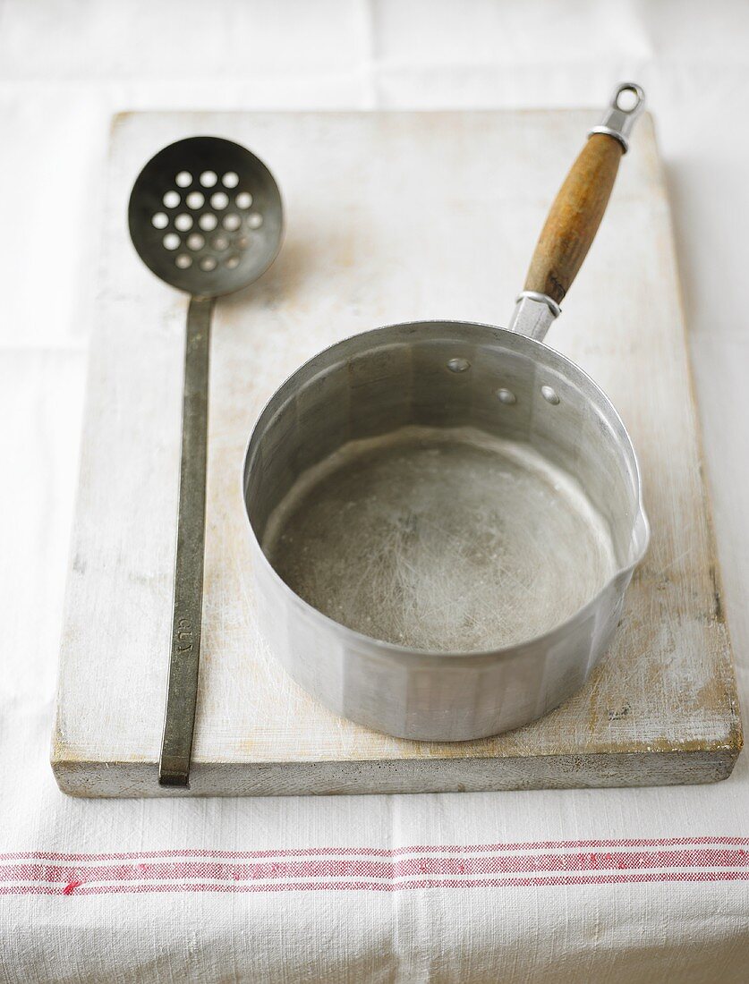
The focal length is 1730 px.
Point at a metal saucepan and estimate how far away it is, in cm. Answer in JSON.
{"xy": [451, 502], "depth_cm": 84.3}
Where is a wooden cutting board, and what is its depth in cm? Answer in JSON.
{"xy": [313, 298], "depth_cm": 88.3}
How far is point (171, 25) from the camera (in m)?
1.022
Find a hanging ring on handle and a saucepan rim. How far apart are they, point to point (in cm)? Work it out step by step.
Hanging ring on handle: at (621, 114), depth ~ 82.7 cm
Saucepan rim: at (460, 655), depth ~ 68.1 cm
Gap in the image plane ~ 25.9 cm
Depth gap = 82.7 - 68.1 = 14.6 cm
Distance = sqrt(gap in the image plane**2 + depth gap**2) = sqrt(25.9**2 + 14.6**2) = 29.7 cm
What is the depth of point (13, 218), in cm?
94.7
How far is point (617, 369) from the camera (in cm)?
86.1
